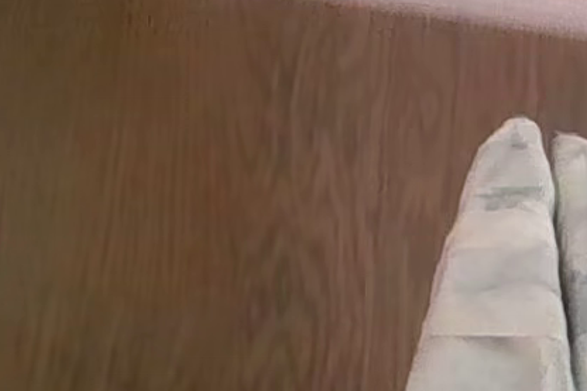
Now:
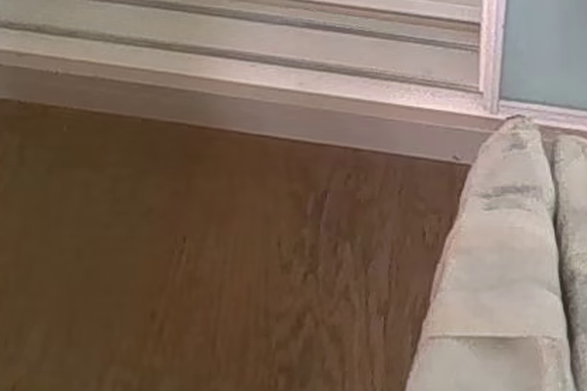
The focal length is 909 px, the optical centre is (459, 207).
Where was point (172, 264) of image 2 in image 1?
[110, 163]
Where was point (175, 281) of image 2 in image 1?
[116, 186]
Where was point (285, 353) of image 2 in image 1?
[257, 276]
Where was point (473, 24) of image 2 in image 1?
out of view
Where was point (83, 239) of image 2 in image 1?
out of view
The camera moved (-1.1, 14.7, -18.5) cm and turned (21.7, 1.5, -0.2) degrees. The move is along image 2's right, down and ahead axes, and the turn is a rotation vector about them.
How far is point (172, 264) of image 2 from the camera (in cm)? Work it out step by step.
Same point in image 1: (110, 163)
Lens distortion: small
Corrected for the turn = (110, 163) rotated by (-21.7, -1.5, 0.2) degrees = (61, 519)
Disparity in y = 519 − 264 = 255 px
Pixels from centre = 519 − 207 = 312 px
Depth = (focal length × move down − pixels from centre × move ahead) / disparity = (909 × 14.7 − 312 × (-18.5)) / 255 = (13362.3 − (-5772)) / 255 = 19134.3 / 255 = 75.0 cm
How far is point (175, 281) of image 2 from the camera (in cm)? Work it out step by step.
Same point in image 1: (116, 186)
Lens distortion: small
Corrected for the turn = (116, 186) rotated by (-21.7, -1.5, 0.2) degrees = (64, 545)
Disparity in y = 545 − 281 = 264 px
Pixels from centre = 545 − 207 = 338 px
Depth = (focal length × move down − pixels from centre × move ahead) / disparity = (909 × 14.7 − 338 × (-18.5)) / 264 = (13362.3 − (-6253)) / 264 = 19615.3 / 264 = 74.3 cm
